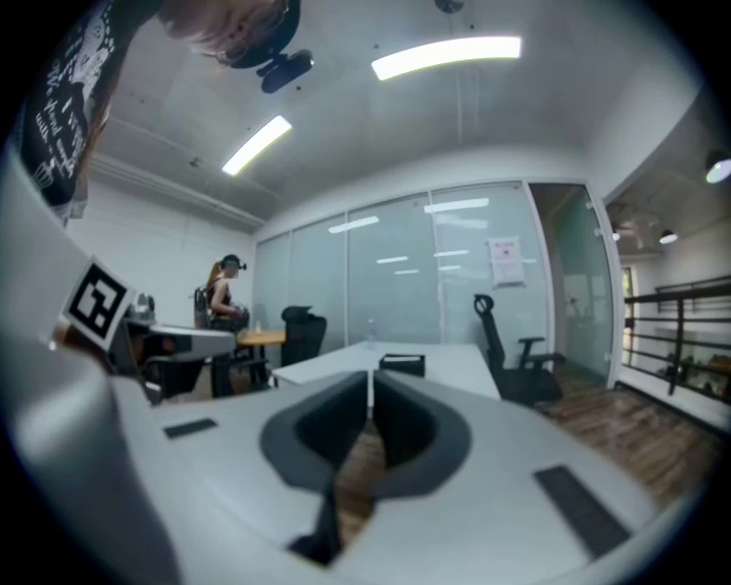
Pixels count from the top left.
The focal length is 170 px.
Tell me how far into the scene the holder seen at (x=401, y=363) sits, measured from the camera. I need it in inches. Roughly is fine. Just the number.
27
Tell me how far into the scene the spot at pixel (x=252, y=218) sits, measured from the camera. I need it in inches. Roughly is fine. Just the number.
119
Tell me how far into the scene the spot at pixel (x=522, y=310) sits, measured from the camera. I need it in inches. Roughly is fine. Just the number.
51
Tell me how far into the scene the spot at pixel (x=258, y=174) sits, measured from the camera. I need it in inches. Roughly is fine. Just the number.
106
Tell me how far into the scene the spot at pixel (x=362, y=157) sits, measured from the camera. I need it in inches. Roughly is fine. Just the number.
89
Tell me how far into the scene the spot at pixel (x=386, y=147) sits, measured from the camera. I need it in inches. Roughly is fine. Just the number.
83
